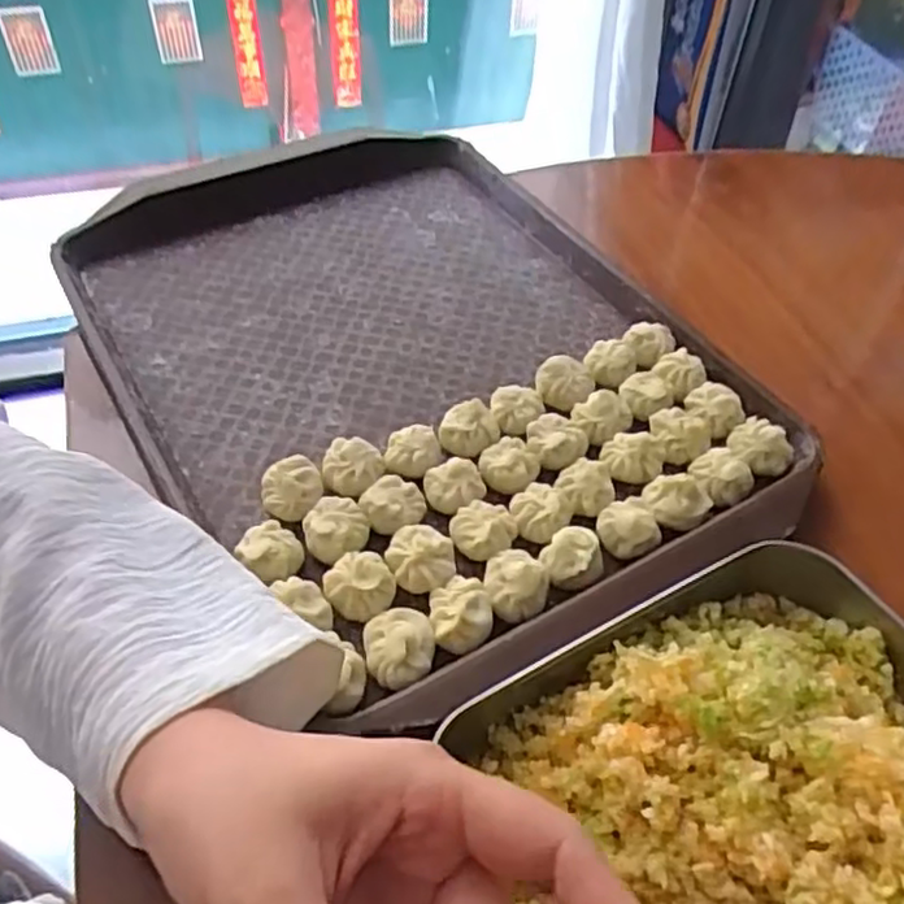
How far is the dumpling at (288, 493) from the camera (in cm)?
38.8
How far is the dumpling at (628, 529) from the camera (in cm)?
38.3
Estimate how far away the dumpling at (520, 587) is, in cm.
36.1
